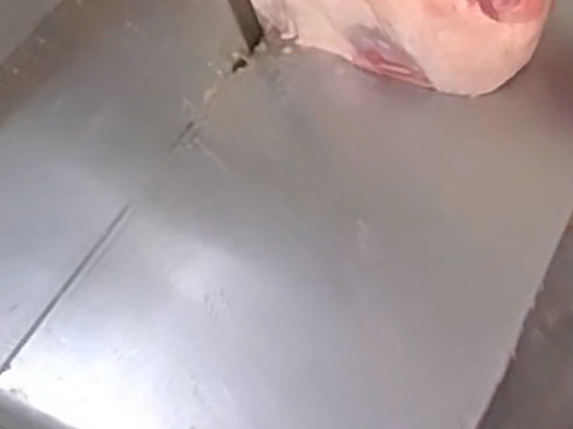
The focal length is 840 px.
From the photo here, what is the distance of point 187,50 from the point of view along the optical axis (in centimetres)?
46.5

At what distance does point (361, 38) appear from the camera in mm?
410

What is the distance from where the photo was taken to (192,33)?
471 millimetres

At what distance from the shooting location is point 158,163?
1.423 feet

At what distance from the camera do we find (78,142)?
45.1cm

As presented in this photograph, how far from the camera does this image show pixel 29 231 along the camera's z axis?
0.435 meters

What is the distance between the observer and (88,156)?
446mm

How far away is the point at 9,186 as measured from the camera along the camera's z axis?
17.75 inches

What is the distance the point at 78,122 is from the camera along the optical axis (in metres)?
0.456
